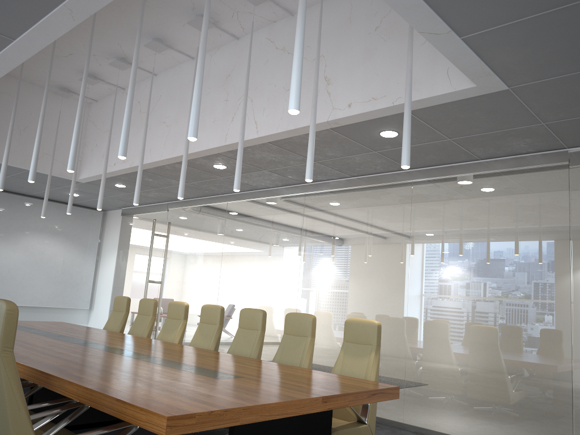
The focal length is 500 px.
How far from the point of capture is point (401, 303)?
22.6ft

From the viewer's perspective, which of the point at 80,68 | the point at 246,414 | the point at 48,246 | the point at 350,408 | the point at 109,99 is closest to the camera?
the point at 246,414

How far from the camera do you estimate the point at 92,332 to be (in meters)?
7.01

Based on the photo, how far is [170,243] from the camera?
10869 millimetres

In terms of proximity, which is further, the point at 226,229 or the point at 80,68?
the point at 226,229

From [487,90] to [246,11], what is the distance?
319 centimetres

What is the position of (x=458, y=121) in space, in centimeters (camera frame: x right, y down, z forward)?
(175, -100, 523)

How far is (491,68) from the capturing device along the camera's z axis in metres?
4.07

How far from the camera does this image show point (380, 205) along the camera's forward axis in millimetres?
7405

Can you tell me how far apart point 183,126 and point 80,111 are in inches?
92.6

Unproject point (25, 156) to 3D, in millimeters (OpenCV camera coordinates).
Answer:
(-4629, -1077, 8799)

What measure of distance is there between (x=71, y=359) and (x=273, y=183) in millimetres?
5005

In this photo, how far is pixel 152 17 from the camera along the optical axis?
6472mm

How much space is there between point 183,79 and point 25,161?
343 centimetres

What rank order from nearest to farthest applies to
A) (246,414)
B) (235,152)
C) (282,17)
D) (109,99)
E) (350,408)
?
(246,414)
(350,408)
(282,17)
(235,152)
(109,99)

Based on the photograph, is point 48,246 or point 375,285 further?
point 48,246

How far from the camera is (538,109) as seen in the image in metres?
4.78

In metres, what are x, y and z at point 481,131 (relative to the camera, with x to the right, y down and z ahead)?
(2.08, -0.94, 5.45)

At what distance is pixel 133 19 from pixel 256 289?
15.4 feet

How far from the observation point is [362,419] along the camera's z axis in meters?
4.68

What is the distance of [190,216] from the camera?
34.6ft

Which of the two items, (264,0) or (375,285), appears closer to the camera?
(264,0)

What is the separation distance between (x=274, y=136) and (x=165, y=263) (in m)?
5.69
